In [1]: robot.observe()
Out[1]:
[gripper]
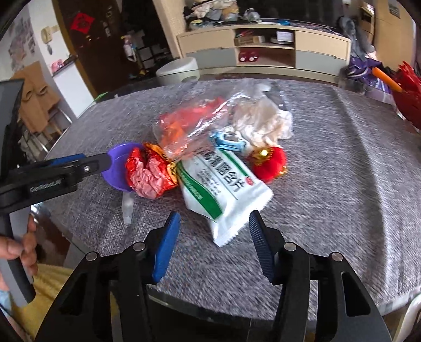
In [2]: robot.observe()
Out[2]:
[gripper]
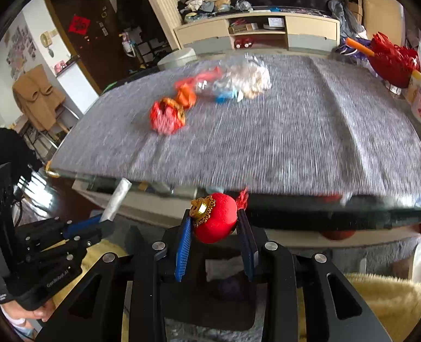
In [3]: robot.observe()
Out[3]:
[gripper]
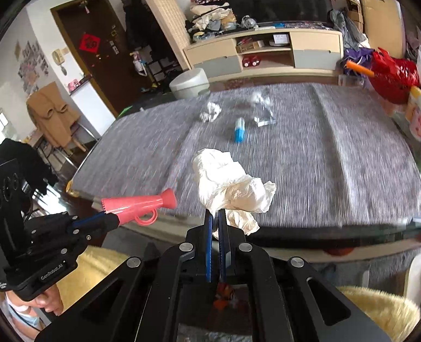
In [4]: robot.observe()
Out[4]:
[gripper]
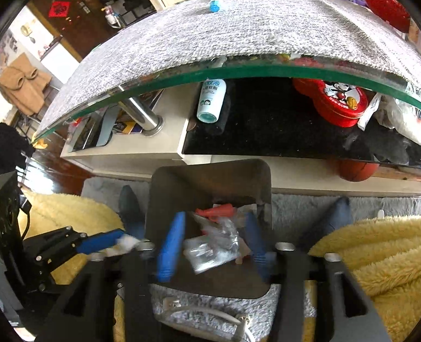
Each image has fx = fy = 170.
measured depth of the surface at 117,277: 2.6 inches
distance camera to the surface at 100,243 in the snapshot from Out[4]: 5.5 inches
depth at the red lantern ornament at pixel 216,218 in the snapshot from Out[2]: 4.0 inches
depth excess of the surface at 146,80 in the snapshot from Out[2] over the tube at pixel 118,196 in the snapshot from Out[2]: 11.5 inches
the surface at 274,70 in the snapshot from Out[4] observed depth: 3.6 inches
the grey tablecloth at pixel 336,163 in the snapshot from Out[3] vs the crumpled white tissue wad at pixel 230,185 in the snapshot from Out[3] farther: the grey tablecloth
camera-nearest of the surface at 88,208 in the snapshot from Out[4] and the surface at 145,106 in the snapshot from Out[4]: the surface at 145,106 in the snapshot from Out[4]
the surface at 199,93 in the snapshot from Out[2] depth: 11.0 inches
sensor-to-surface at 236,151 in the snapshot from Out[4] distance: 10.6 inches
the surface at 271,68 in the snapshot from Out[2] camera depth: 12.0 inches
